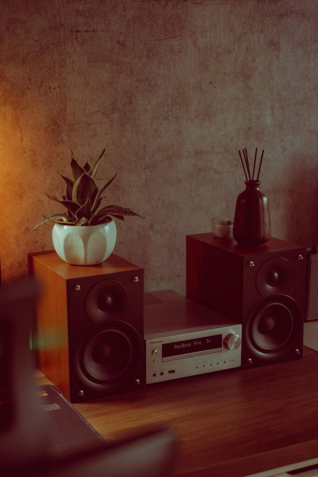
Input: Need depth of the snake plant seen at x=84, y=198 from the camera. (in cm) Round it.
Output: Roughly 169 cm.
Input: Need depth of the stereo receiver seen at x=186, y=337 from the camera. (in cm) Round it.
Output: Roughly 172 cm.
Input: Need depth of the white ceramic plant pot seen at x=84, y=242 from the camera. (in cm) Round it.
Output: Roughly 165 cm.
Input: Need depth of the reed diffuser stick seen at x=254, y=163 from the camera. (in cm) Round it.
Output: Roughly 183 cm.
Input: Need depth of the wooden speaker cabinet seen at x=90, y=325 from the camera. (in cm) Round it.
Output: Roughly 162 cm.
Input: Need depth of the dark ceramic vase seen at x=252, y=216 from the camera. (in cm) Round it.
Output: Roughly 179 cm.
